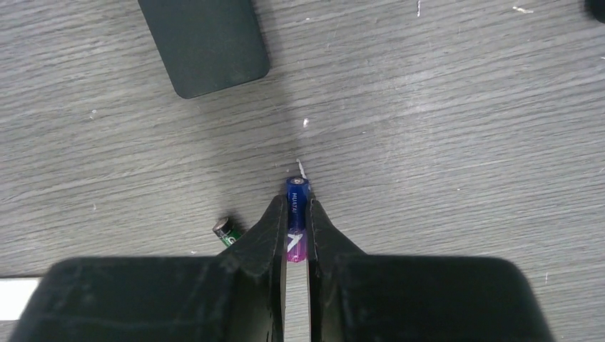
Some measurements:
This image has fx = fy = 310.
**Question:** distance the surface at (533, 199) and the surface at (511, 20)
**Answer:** Looks like 8.6 centimeters.

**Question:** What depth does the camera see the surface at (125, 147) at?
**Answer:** Close to 14.2 centimeters.

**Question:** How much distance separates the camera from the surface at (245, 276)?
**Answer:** Depth: 4.1 centimeters.

